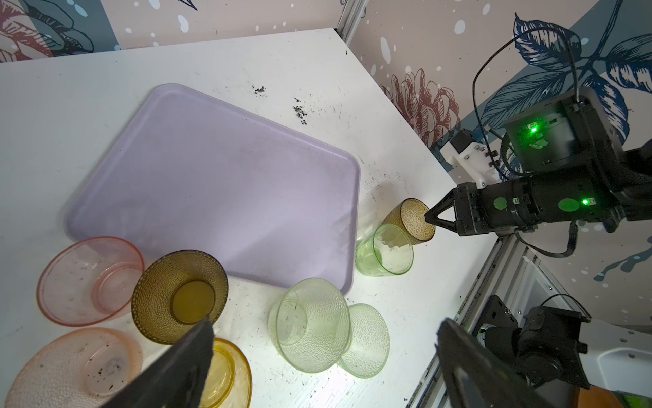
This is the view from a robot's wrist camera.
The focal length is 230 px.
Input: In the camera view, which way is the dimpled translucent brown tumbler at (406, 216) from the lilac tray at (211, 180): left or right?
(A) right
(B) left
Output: (A) right
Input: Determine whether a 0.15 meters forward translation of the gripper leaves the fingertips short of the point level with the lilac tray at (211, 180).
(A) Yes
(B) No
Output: (A) Yes
